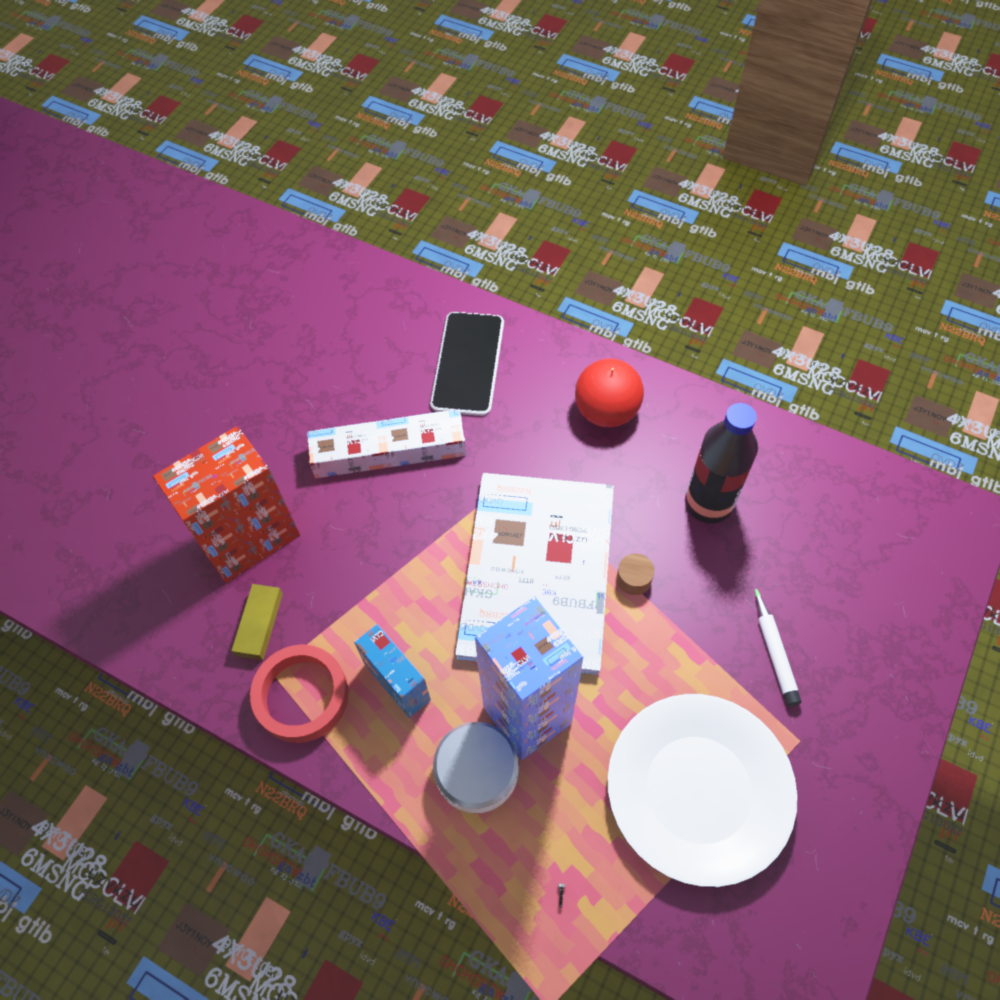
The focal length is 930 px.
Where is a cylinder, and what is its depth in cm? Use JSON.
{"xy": [635, 574], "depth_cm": 102.5}
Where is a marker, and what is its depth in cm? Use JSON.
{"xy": [777, 654], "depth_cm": 98.9}
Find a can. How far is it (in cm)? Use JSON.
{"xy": [476, 767], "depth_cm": 91.9}
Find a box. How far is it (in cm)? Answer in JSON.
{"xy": [528, 676], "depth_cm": 77.8}
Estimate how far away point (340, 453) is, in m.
1.096
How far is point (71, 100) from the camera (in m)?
2.490
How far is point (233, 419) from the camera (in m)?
1.166
